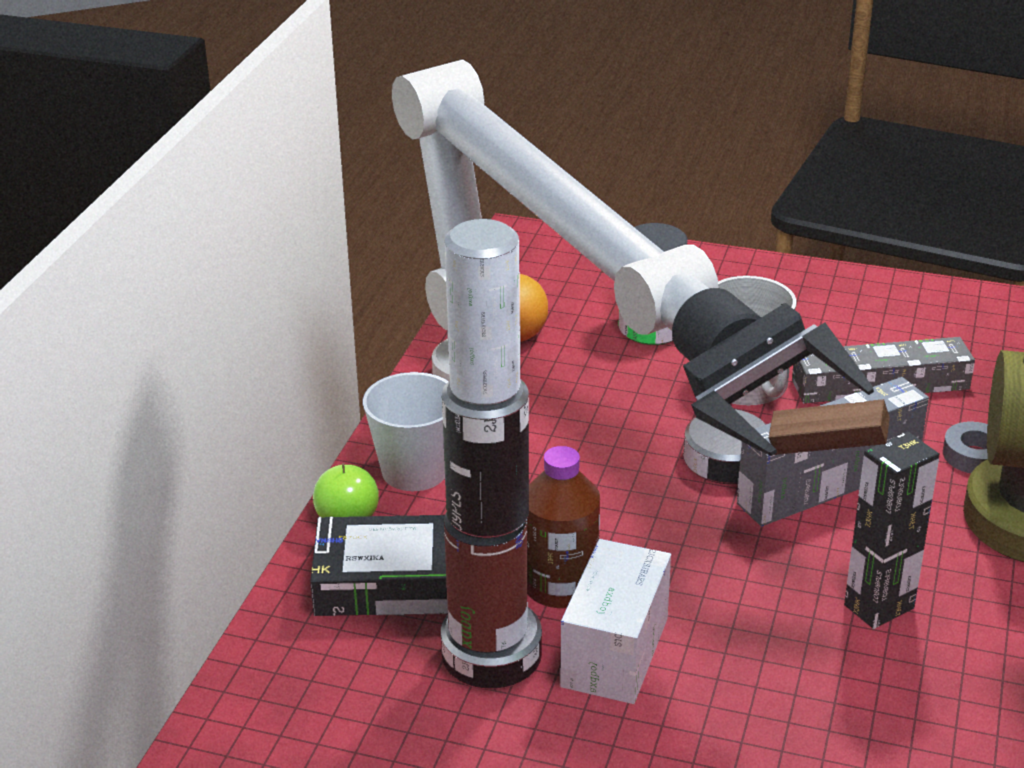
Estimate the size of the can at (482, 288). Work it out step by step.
True span ≈ 14.0 cm
Endpoints: (481, 219), (484, 405)
Span in the image = √((484 - 481)² + (405 - 219)²) = 186 px
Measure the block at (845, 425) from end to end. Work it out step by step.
True span ≈ 8.9 cm
Endpoints: (769, 433), (888, 421)
Span in the image = √((888 - 769)² + (433 - 421)²) = 120 px
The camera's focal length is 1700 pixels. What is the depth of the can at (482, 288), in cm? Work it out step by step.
Distance = focal length · true span / span in the image = 1700 · 14.0 / 186 = 128.0 cm
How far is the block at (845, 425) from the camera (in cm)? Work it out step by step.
Distance = focal length · true span / span in the image = 1700 · 8.9 / 120 = 126.1 cm
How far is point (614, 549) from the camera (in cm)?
145.0
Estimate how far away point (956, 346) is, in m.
1.771
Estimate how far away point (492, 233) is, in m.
1.216
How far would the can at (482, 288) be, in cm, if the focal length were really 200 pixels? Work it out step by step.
Distance = focal length · true span / span in the image = 200 · 14.0 / 186 = 15.1 cm
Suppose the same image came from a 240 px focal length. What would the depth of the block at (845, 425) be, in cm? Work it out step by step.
Distance = focal length · true span / span in the image = 240 · 8.9 / 120 = 17.8 cm
